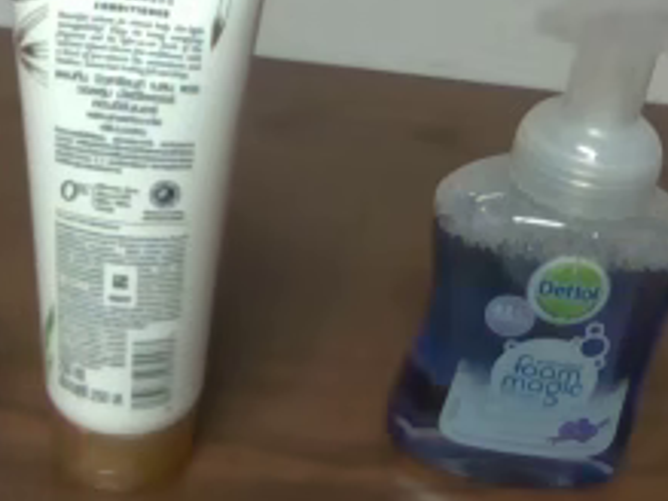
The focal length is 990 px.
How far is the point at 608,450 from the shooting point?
0.34 m

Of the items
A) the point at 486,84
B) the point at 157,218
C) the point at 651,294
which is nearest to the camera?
the point at 157,218

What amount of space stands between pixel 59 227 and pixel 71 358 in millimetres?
44

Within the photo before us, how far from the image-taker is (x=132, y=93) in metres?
0.25

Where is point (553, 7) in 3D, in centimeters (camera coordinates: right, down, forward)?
(12.9, -14.4, 58.6)

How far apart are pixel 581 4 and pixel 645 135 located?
32.9 centimetres

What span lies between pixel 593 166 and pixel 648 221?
1.03 inches

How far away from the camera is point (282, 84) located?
1.911ft

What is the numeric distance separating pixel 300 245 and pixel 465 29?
0.22 m

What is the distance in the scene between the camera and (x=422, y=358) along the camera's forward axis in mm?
333

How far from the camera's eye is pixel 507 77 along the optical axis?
61.1 centimetres

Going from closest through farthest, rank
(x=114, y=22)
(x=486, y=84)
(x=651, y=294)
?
(x=114, y=22) < (x=651, y=294) < (x=486, y=84)

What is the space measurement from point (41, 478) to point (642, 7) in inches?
17.11

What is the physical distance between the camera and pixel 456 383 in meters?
0.32

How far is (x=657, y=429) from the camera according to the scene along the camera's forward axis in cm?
37.8

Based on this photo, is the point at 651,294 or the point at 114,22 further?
the point at 651,294

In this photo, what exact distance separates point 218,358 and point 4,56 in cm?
28.5

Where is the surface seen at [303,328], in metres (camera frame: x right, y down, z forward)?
(-0.013, 0.031, 0.398)

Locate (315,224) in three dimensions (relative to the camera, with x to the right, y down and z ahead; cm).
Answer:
(-0.9, -1.3, 46.3)

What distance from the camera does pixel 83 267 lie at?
272 millimetres

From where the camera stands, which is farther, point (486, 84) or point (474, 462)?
point (486, 84)

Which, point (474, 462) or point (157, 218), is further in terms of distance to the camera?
point (474, 462)

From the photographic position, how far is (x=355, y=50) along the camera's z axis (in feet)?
1.97
